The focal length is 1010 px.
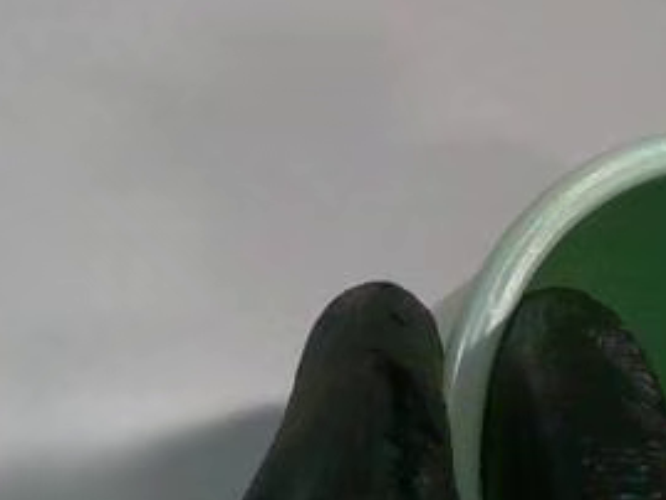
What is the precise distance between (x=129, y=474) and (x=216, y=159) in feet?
0.224

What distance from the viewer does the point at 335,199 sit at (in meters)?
0.220

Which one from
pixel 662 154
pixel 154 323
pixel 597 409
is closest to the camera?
pixel 597 409

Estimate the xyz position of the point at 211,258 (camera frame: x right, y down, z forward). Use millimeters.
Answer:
(-24, 2, 200)

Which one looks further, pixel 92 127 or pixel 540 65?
pixel 540 65

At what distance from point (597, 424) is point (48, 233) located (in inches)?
5.38

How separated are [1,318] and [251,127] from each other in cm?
6.9

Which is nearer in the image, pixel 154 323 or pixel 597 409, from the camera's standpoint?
pixel 597 409

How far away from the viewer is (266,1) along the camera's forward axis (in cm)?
23.7

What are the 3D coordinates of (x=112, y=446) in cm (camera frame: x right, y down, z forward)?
(-3.8, 3.4, 17.5)

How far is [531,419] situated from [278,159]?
149 millimetres

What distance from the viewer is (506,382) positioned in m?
0.083

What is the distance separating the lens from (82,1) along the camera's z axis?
0.698ft

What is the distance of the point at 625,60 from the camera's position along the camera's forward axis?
11.59 inches

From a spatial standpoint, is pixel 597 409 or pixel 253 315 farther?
pixel 253 315

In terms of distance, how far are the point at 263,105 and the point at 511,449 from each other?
15.6 centimetres

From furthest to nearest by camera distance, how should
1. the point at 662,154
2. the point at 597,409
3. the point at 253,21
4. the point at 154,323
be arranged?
the point at 253,21 > the point at 154,323 > the point at 662,154 > the point at 597,409

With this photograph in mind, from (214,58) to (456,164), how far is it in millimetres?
63

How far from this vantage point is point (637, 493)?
0.064 meters

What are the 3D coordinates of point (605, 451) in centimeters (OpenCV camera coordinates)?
(1.9, 1.4, 6.8)

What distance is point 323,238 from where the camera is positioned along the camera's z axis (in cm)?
21.4

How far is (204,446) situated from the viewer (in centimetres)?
18.3

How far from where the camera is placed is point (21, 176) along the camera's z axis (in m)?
0.189
